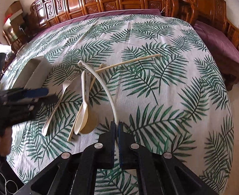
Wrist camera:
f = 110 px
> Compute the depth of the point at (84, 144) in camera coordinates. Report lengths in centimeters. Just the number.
16.7
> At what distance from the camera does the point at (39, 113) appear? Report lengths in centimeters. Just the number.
21.2
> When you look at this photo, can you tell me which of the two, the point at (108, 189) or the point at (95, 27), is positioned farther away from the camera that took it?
point at (95, 27)
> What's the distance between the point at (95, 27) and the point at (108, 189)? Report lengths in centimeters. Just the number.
55.6
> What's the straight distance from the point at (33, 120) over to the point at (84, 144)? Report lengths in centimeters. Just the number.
17.1
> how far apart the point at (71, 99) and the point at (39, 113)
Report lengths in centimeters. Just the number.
10.6
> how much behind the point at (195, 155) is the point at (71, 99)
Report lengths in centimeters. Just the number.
9.0
